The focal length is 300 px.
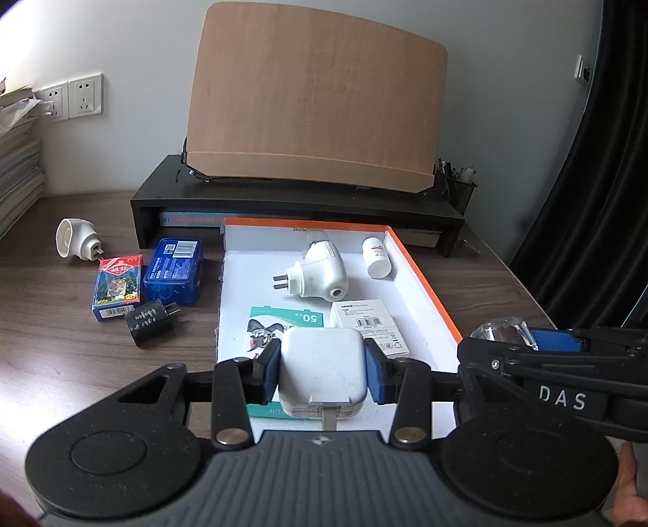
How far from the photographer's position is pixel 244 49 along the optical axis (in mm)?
324

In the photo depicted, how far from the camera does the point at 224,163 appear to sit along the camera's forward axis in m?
0.379

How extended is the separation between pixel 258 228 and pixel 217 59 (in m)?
0.256

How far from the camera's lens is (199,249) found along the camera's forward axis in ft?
1.119

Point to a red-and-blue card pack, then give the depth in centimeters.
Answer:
(118, 285), 28.3 centimeters

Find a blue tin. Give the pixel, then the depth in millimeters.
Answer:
(174, 269), 302 millimeters

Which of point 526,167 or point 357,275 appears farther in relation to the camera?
point 526,167

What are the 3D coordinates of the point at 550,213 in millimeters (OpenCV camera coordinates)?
(626, -174, 645)

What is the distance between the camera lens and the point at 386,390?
100 mm

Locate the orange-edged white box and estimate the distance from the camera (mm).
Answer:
[421,279], 338 mm

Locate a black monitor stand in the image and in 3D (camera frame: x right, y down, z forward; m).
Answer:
(299, 202), at (-0.029, -0.095, 0.379)

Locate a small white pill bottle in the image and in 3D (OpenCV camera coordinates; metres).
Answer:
(376, 257), at (0.068, -0.024, 0.382)

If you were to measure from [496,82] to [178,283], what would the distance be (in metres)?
0.723

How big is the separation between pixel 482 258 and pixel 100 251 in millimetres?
621

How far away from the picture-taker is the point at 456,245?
524mm

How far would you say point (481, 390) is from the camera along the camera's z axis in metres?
0.076

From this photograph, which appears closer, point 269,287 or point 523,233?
point 269,287

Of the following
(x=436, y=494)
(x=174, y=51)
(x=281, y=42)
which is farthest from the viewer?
(x=174, y=51)

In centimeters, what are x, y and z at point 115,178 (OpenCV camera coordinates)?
(-42.1, -20.0, 48.3)

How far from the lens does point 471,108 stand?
0.527m

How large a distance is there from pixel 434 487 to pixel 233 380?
0.065 m

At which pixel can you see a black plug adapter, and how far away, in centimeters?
(148, 322), 25.4 centimeters

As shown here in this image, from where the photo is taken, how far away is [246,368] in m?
0.105
